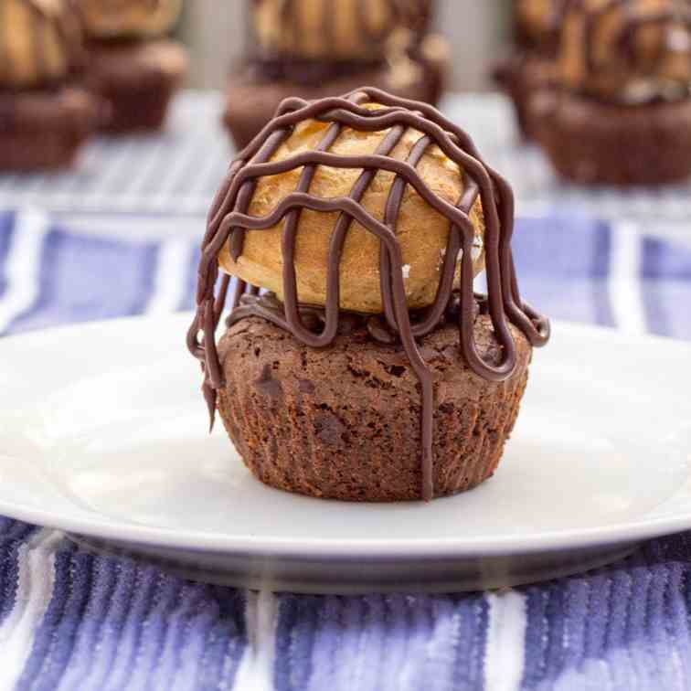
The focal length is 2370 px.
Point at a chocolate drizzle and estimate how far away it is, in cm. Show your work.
Location: (385, 231)
Endpoints: (217, 202), (546, 319)
Size in pixels = sqrt((546 - 217)^2 + (319 - 202)^2) = 349 px
True size: about 7.1 cm
Distance = focal length * true size / size in pixels = 2370 * 7.1 / 349 = 48.2 cm
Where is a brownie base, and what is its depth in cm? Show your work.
Location: (363, 412)
Endpoints: (217, 404), (514, 420)
Size in pixels = sqrt((514 - 217)^2 + (420 - 404)^2) = 297 px
True size: about 6.2 cm
Distance = focal length * true size / size in pixels = 2370 * 6.2 / 297 = 49.5 cm
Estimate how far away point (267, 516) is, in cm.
48.6
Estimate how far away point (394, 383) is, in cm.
48.4
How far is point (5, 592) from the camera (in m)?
0.465
